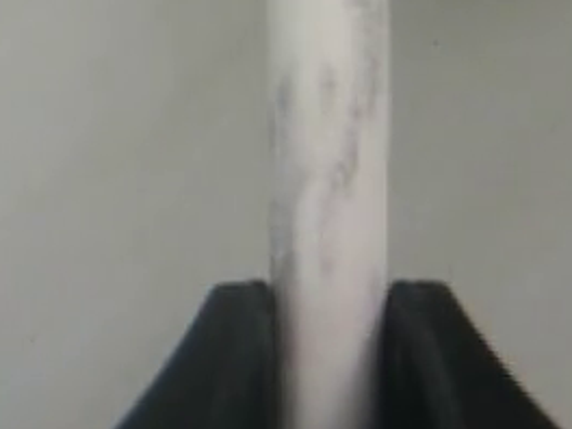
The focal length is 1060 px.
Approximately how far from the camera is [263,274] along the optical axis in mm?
322

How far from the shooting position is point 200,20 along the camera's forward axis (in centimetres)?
31.9

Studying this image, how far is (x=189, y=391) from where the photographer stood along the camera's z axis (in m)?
0.094

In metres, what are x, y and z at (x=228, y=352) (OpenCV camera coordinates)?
(-0.005, 0.012, 0.100)

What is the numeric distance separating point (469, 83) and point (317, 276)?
17.6 cm

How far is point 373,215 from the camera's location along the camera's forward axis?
109 millimetres

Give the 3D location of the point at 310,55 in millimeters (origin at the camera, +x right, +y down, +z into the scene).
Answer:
(2, -16, 105)

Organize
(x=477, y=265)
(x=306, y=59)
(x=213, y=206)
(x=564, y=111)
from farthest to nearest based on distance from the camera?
(x=213, y=206) → (x=477, y=265) → (x=564, y=111) → (x=306, y=59)

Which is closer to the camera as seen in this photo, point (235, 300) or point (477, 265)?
point (235, 300)

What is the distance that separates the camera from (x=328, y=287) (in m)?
0.108

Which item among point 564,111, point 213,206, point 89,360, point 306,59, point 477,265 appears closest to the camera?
point 306,59

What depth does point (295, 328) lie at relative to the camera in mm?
110

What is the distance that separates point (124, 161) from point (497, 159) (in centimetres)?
12.9

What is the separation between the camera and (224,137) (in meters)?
0.322

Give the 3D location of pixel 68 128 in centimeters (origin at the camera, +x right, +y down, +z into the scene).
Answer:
(-7.3, -2.9, 35.8)

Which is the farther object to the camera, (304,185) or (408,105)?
(408,105)

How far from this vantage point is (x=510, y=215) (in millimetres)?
274

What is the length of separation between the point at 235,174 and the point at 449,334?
222 mm

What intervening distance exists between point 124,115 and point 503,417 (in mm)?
267

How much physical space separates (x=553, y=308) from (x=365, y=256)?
0.176 metres

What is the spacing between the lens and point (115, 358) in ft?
1.190
